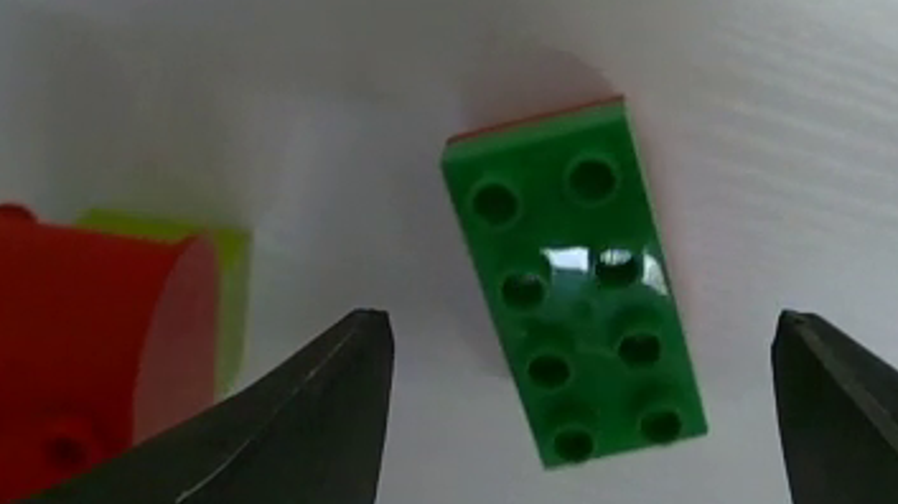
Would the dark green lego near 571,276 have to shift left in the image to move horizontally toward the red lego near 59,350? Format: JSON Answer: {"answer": "yes"}
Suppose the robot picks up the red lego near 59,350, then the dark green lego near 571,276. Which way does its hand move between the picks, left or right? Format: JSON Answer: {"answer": "right"}
